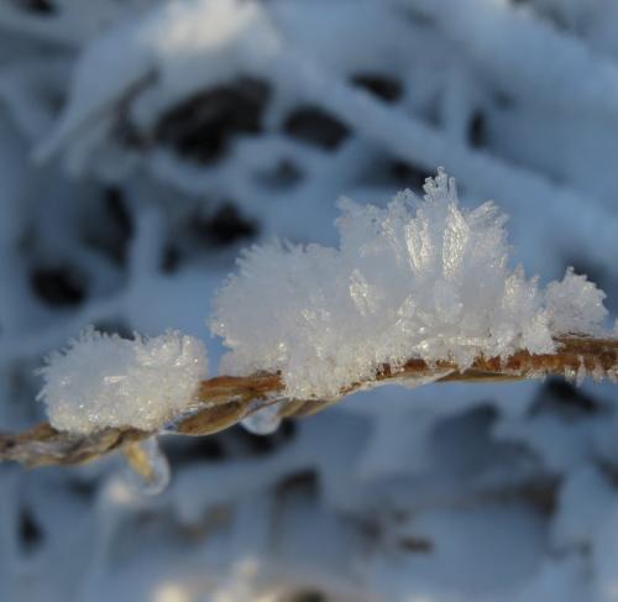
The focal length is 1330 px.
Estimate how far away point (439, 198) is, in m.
0.11
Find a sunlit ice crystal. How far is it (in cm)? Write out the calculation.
Pixel: (392, 296)
Edge pixels: (210, 322), (592, 284)
Apparent size = √((592 - 210)² + (322 - 284)²) = 384 px
True size ≈ 3.1 cm
Distance = focal length × true size / apparent size = 1330 × 3.1 / 384 = 10.7 cm
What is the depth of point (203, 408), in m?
0.12
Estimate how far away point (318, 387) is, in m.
0.11
